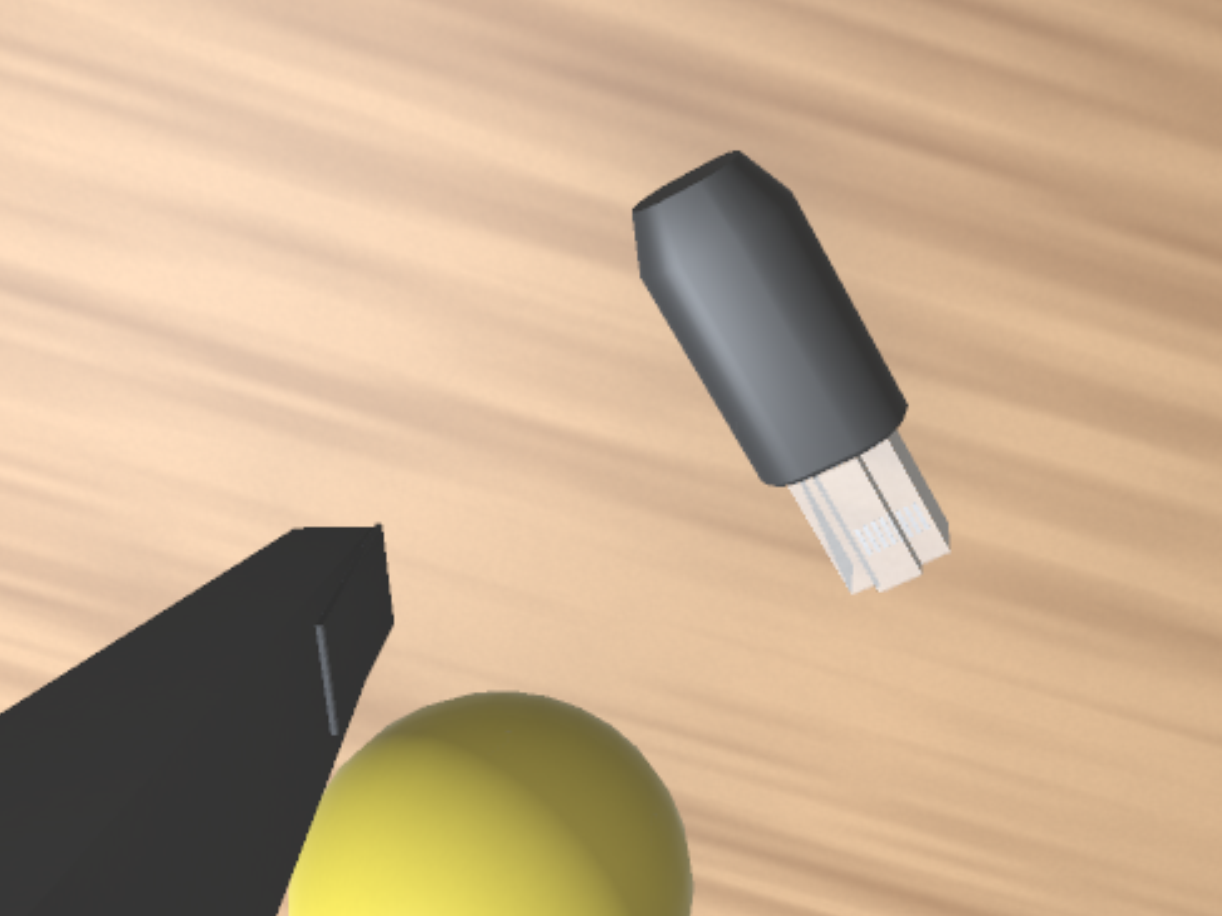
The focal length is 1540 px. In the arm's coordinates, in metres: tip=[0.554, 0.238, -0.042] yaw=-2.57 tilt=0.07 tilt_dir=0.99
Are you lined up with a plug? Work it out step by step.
Plug: pixel (789, 365)
Where the gripper would land: (907, 490)
Gap right in the picture: about -0.012 m
Gap up in the picture: about 0.015 m
Picture right, in the arm's axes = (cos(yaw), sin(yaw)) = (cos(-2.57), sin(-2.57)) = (-0.841, -0.541)
Picture up, in the arm's axes = (-sin(yaw), cos(yaw)) = (0.541, -0.841)
Move = gap right * picture right + gap up * picture up = -0.012 * (-0.841, -0.541) + 0.015 * (0.541, -0.841) = (0.018, -0.006) m
New position = tip + move = (0.554, 0.238) + (0.018, -0.006) = (0.572, 0.232) m
Length of the move = sqrt(0.018^2 + (-0.006)^2) = 0.019 m
Lined up (within 0.02 m)? 0.019 < 0.02, so yes
